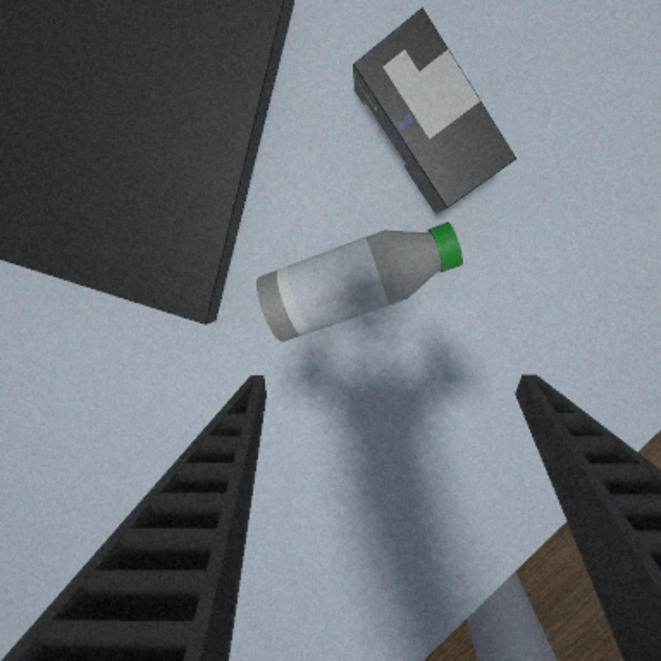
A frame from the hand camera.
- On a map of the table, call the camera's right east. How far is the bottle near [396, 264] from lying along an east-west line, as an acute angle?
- Around 20 degrees
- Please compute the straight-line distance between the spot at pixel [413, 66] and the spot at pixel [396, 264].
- Around 11 cm
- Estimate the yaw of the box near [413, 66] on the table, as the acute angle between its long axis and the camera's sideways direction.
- Around 55 degrees
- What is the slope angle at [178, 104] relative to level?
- Around 0 degrees
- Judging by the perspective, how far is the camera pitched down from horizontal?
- Around 78 degrees
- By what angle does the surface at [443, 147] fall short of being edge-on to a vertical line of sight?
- Around 90 degrees
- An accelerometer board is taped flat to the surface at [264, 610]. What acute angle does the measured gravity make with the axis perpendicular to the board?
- Around 0 degrees
